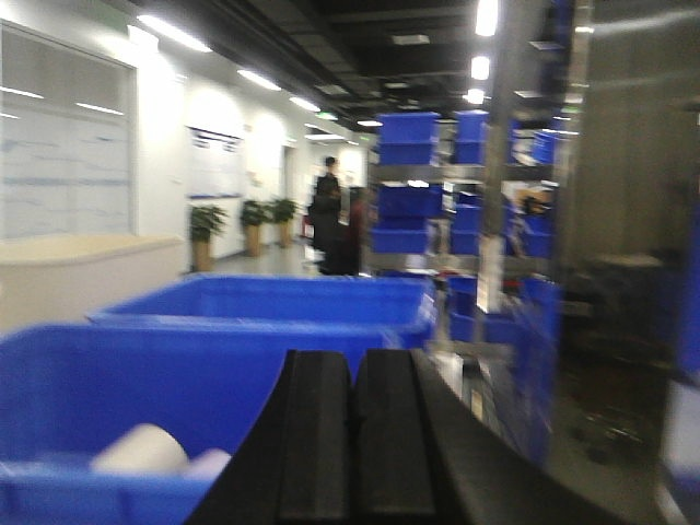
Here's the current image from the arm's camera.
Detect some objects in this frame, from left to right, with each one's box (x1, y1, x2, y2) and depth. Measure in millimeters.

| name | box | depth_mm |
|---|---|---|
| blue plastic bin | [0, 325, 392, 525] | 619 |
| blue plastic bin | [88, 275, 435, 348] | 900 |
| white cylindrical object | [91, 423, 188, 474] | 508 |
| white cylindrical object | [184, 448, 232, 479] | 498 |

